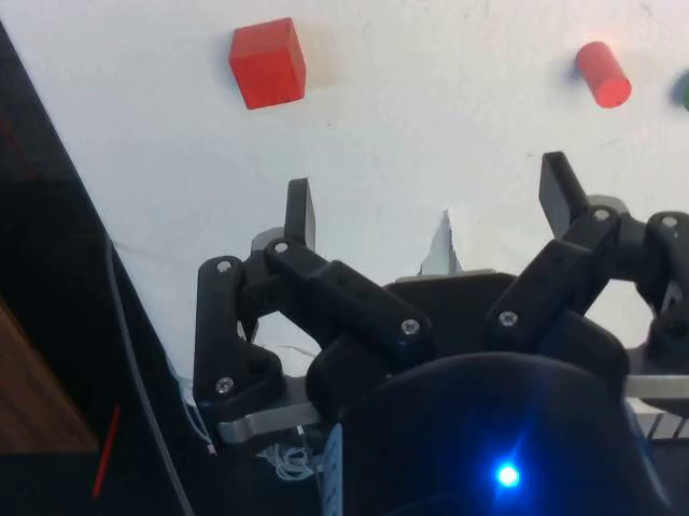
i need the depth for the upright red cylinder near (603, 73)
(in centimeters) -> 53.3cm
Between the point at (83, 483) and the point at (72, 313), what's the distance, in centimeters? -> 51.5cm
What's the distance to the red cube near (267, 63) from the camera position, in centimeters? -> 52.1cm
Camera distance of the point at (120, 259), in centimeters? -> 83.0cm
Which is nearest the camera out of the point at (72, 313) and the point at (202, 31)? -> the point at (202, 31)
Can you tell how far the point at (83, 483) is from the camera, in centimeters? -> 115.3cm
